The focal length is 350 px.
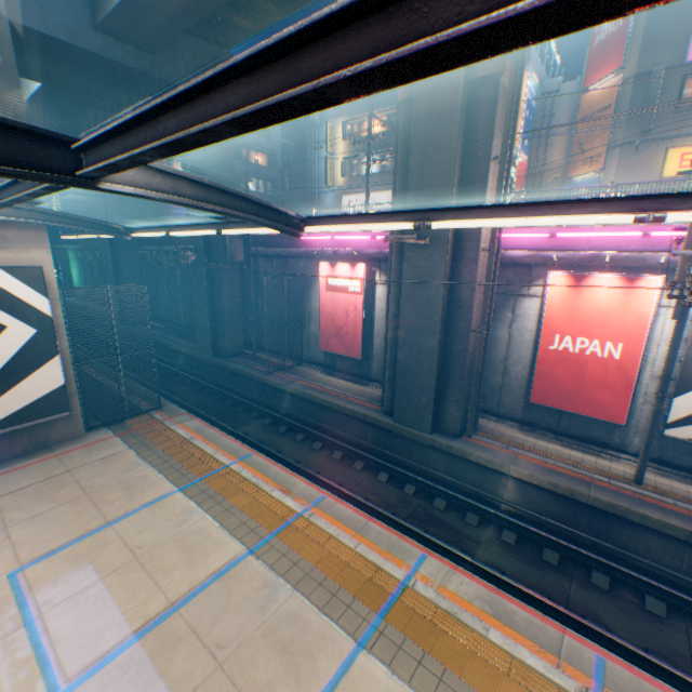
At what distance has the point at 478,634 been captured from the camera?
18.9ft

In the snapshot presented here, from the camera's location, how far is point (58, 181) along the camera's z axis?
10.9ft

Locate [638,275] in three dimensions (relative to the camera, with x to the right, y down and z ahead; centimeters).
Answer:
(802, -194, 949)

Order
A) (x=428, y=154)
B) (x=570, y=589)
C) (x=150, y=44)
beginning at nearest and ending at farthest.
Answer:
(x=570, y=589), (x=428, y=154), (x=150, y=44)

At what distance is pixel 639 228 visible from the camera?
1002 cm

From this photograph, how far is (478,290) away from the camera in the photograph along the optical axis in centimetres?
1112

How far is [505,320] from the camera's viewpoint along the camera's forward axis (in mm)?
12477

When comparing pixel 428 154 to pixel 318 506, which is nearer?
pixel 318 506

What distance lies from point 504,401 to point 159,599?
11.8 metres

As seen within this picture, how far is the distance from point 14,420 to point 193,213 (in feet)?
43.4

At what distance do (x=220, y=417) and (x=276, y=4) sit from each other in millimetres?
17209

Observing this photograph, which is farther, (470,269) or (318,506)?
(470,269)

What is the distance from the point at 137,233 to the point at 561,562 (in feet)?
47.3

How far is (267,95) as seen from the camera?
1787 millimetres

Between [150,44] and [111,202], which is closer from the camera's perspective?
[150,44]

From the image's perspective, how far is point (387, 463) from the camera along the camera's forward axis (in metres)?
11.9

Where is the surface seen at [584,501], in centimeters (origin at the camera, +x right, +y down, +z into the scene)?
(651, 424, 945)

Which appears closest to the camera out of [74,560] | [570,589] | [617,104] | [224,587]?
[224,587]

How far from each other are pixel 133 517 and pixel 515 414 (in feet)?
40.4

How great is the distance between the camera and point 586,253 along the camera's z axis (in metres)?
10.5

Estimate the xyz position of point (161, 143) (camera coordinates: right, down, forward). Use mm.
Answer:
(-1255, -1380, 2355)

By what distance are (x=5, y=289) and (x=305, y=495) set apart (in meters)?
9.35

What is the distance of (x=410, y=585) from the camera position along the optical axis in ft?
21.6
